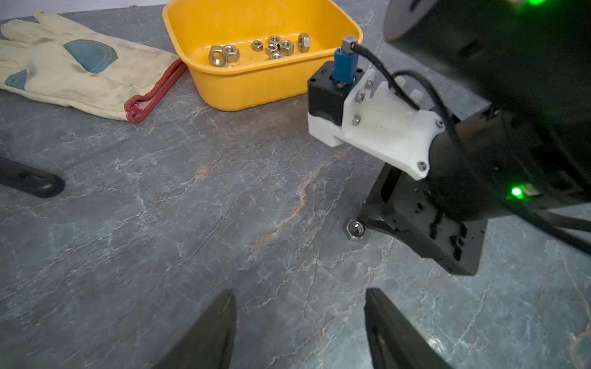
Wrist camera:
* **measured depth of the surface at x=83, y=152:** 222 millimeters
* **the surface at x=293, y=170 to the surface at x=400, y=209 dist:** 140 millimeters
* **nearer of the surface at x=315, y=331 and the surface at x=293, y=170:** the surface at x=315, y=331
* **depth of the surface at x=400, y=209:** 126 millimeters
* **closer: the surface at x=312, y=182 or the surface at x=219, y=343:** the surface at x=219, y=343
